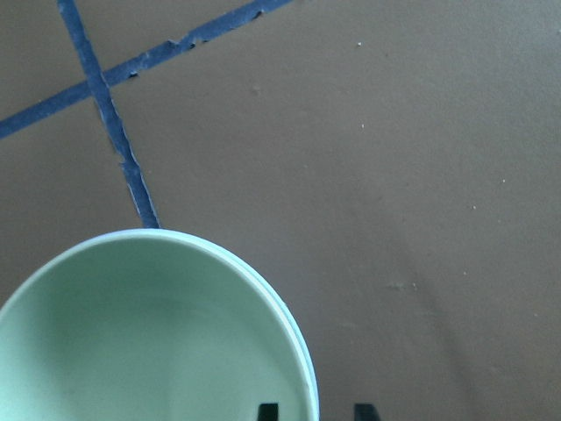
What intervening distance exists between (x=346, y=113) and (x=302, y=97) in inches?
1.05

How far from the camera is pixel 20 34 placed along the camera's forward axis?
252 millimetres

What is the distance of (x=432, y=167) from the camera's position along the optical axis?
0.728 feet

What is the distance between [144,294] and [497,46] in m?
0.23

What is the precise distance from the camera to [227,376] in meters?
0.20

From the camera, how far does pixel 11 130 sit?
25.0 cm

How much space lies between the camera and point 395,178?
22.4cm

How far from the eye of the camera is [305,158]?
0.23 metres

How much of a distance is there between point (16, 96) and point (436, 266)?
270mm

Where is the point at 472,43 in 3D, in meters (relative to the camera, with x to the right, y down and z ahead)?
(0.106, -0.092, 0.223)

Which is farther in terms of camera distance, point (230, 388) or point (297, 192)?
point (297, 192)

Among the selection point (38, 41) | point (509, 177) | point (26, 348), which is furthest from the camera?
point (38, 41)

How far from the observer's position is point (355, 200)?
0.740ft

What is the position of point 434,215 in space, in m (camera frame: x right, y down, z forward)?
(0.084, 0.003, 0.221)

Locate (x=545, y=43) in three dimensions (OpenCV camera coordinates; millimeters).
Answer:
(145, -90, 219)

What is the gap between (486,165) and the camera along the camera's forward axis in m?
0.22

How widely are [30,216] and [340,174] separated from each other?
190 mm

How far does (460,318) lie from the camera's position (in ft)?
0.71

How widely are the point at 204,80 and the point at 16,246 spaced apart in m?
0.15

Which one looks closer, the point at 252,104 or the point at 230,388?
the point at 230,388

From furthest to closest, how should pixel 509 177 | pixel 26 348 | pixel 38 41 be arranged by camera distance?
pixel 38 41 → pixel 509 177 → pixel 26 348

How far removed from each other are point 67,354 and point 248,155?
13.8 cm
